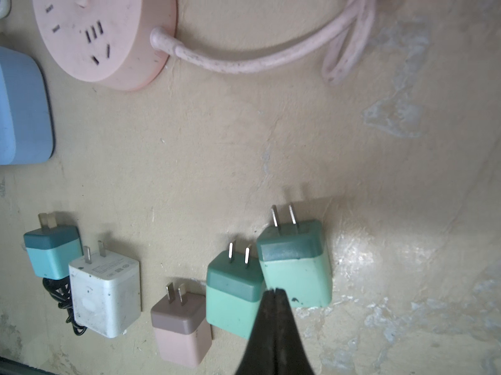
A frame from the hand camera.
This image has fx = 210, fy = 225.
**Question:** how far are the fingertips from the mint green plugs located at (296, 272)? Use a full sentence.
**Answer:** The mint green plugs located at (296, 272) lie roughly 3.1 cm from the fingertips.

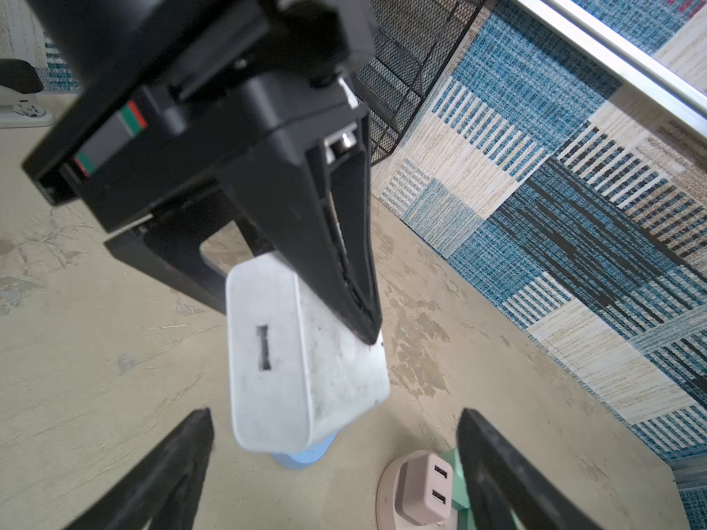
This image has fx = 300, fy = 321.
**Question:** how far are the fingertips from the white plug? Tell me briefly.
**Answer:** The white plug lies roughly 2.5 cm from the fingertips.

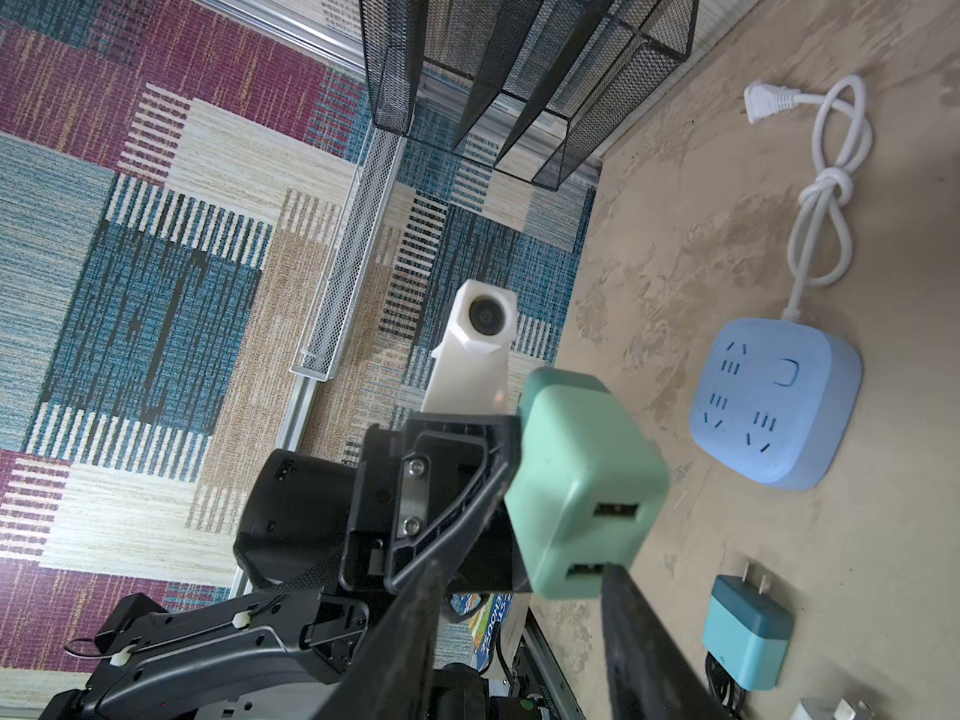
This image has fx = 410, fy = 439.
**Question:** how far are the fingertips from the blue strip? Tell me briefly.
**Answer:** The blue strip lies roughly 22.8 cm from the fingertips.

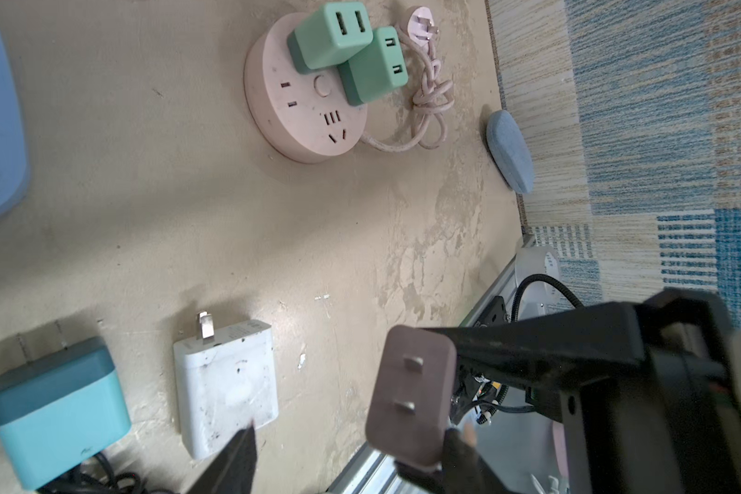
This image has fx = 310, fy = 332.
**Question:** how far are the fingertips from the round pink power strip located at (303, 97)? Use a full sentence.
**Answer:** The round pink power strip located at (303, 97) lies roughly 19.6 cm from the fingertips.

